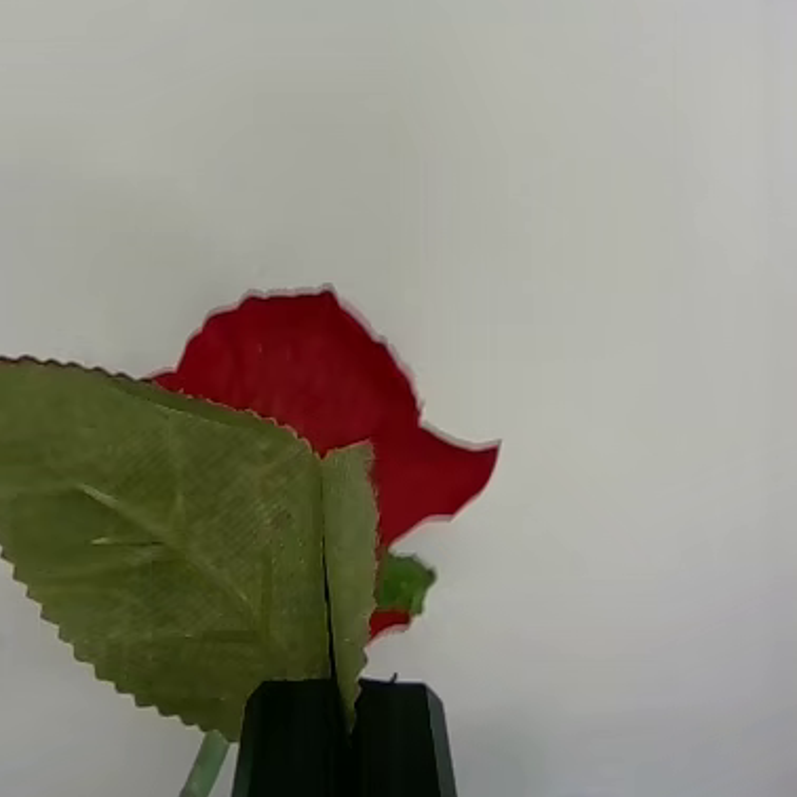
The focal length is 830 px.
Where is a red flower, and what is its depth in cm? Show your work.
Pixel: (310, 365)
Endpoints: (215, 314), (468, 500)
Span in the image = sqrt((468 - 215)^2 + (500 - 314)^2) = 314 px
Physical span ≈ 10.4 cm
Depth = focal length * physical span / span in the image = 830 * 10.4 / 314 = 27.5 cm
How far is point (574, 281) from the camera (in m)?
0.304
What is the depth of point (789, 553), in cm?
32.4
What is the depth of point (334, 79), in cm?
28.0
